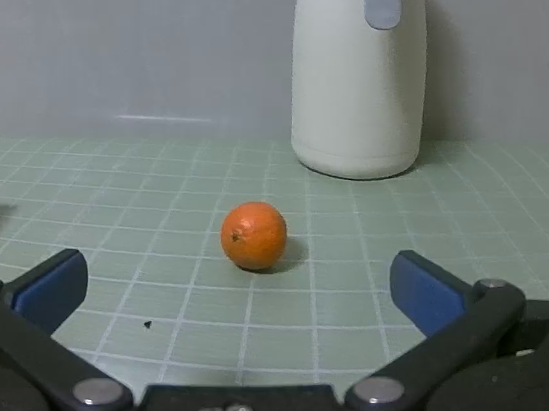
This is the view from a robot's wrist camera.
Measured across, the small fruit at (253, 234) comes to 40 millimeters.
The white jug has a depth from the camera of 386 millimeters.
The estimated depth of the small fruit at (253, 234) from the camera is 279 millimeters.
